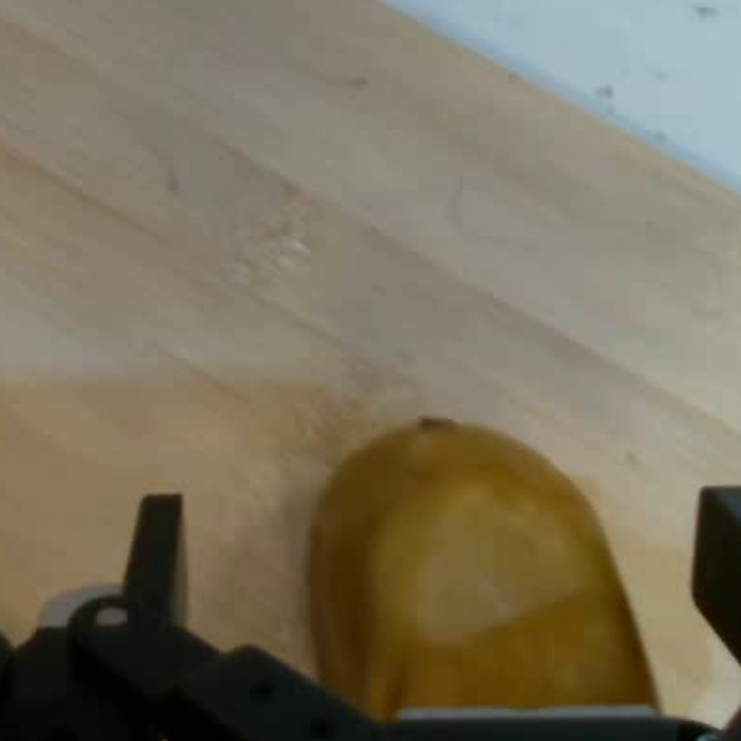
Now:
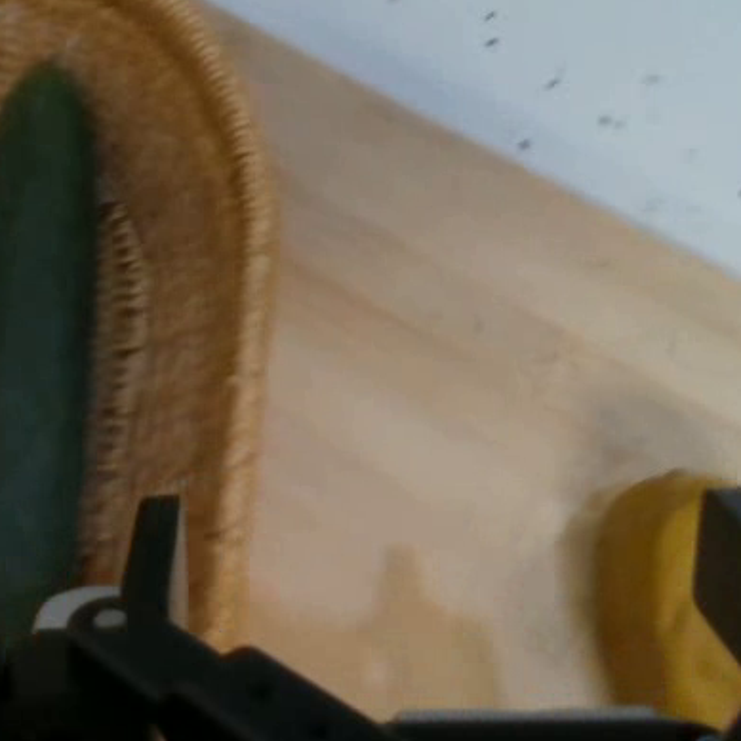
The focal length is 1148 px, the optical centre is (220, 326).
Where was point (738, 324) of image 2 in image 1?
[557, 171]
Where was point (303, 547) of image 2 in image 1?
out of view
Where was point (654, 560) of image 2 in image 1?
[381, 588]
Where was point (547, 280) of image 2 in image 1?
[277, 108]
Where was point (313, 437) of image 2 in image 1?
out of view
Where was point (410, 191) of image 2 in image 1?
out of view
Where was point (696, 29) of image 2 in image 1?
out of view
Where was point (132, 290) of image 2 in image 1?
out of view
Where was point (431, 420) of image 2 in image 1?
[92, 331]
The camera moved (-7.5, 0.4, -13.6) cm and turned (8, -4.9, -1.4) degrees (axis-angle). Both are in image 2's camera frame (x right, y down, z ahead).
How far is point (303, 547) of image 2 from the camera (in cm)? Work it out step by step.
Match in image 1: out of view, so can't triangulate
Depth by eye: about 36.3 cm
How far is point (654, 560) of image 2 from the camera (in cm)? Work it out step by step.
Match in image 1: (381, 588)
Lens distortion: small
With the camera's turn undone = (381, 588) rotated by (-8, 4.9, 1.4) degrees = (483, 775)
Disparity in y = 775 - 560 = 215 px
Pixels from centre = 775 - 326 = 449 px
Depth = (focal length * move down - pixels from centre * move ahead) / disparity = (1148 * 0.4 - 449 * (-13.6)) / 215 = (459.2 - (-6106.4)) / 215 = 6565.6 / 215 = 30.5 cm
